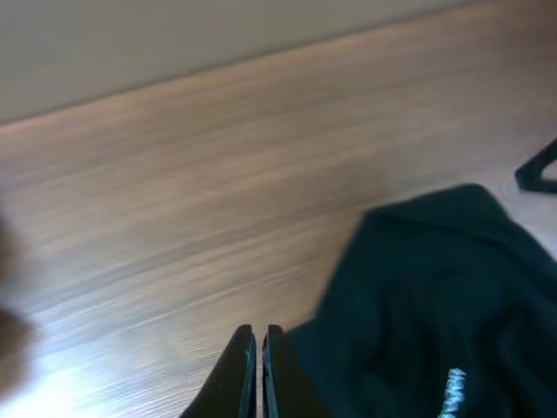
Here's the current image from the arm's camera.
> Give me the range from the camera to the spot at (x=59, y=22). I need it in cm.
Estimated at 35.3 cm.
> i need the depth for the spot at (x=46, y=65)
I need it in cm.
Roughly 38.7 cm.
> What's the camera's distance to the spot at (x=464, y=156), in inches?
About 16.0 in.
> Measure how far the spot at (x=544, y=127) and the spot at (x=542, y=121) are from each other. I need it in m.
It comes to 0.008 m.
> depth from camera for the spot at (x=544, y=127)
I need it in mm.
About 422 mm.
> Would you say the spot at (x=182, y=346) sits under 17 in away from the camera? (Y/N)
Y
